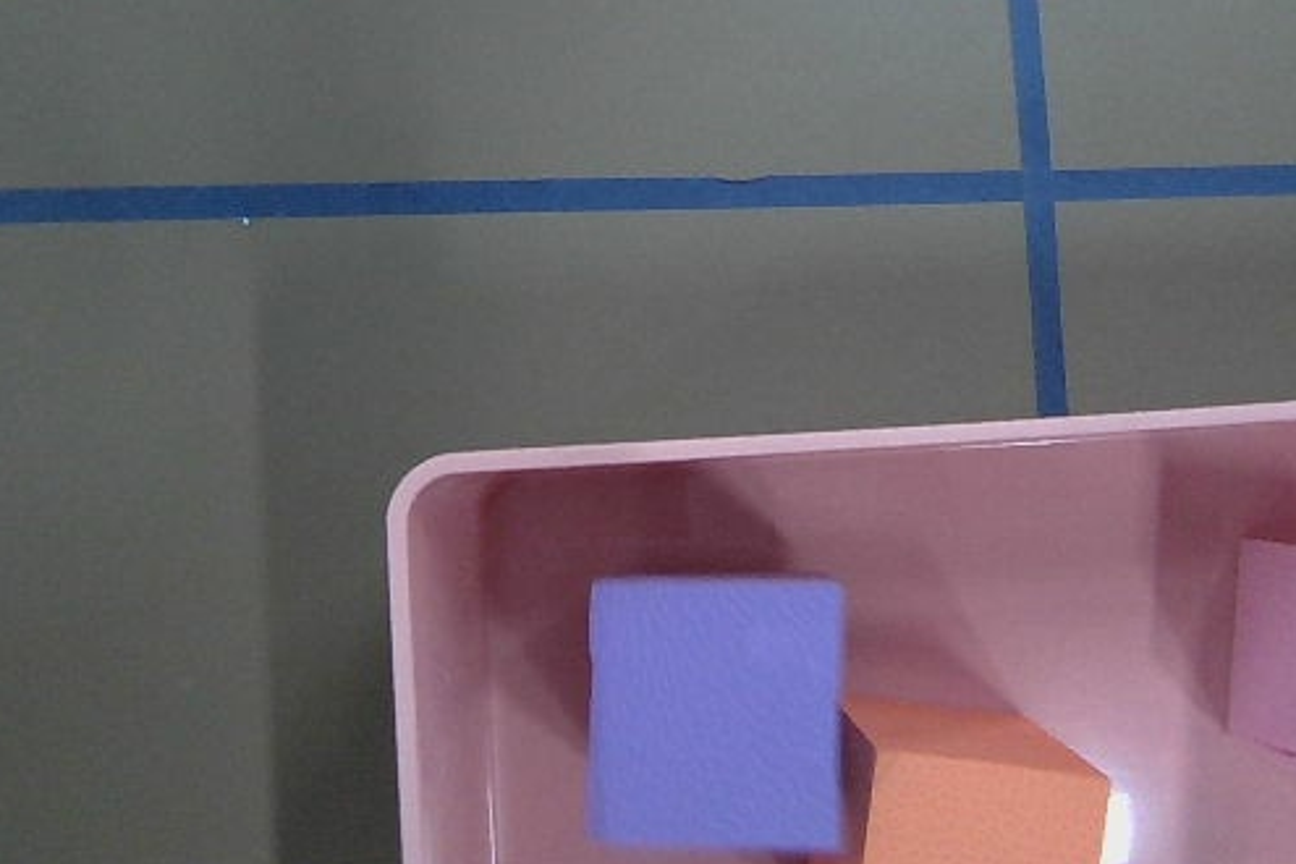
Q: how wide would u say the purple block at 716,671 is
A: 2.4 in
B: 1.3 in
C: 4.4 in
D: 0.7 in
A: A
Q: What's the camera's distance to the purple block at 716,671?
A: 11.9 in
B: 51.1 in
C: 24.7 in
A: A
